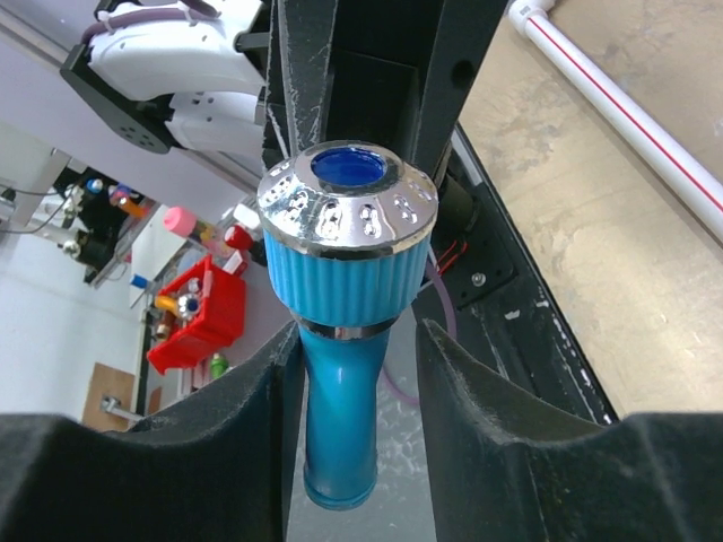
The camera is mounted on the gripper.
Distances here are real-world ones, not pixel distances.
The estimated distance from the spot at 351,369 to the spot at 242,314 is 652 mm.
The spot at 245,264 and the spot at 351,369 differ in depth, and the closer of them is the spot at 351,369.
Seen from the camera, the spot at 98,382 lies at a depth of 2554 mm.
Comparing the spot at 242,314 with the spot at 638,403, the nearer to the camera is the spot at 638,403.
